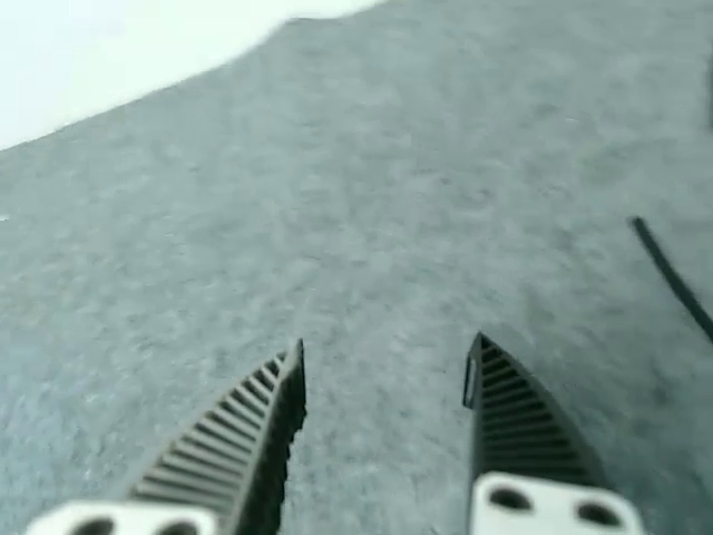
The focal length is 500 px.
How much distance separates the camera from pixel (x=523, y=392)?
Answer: 10.3 centimetres
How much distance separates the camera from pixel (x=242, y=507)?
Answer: 7.7 centimetres
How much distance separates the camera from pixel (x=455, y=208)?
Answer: 29.1 centimetres
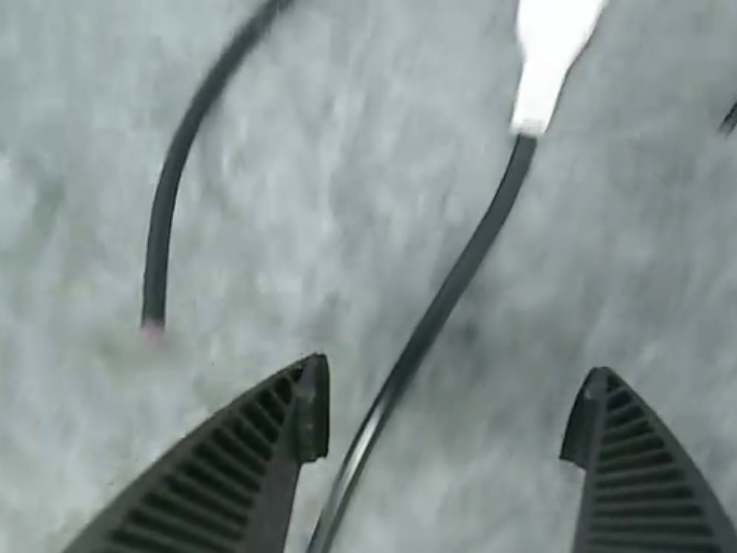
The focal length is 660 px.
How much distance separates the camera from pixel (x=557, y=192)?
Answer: 18.3 centimetres
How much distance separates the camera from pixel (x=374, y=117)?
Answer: 17.6 centimetres
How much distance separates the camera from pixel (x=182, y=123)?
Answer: 16.9 centimetres
